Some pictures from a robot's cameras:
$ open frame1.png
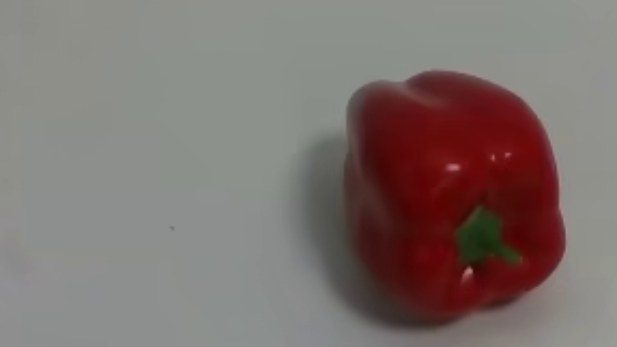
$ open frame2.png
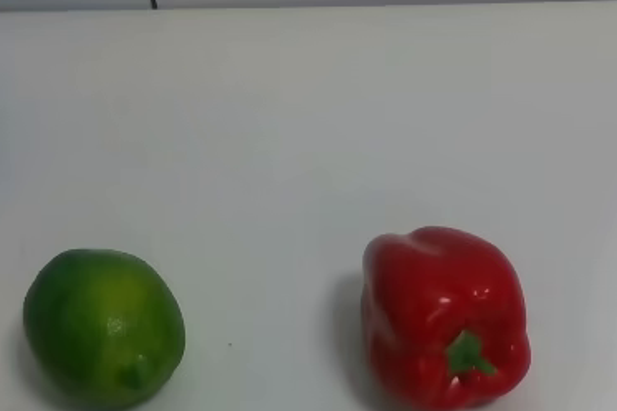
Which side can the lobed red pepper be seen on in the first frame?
Right.
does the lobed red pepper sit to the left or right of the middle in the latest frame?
Right.
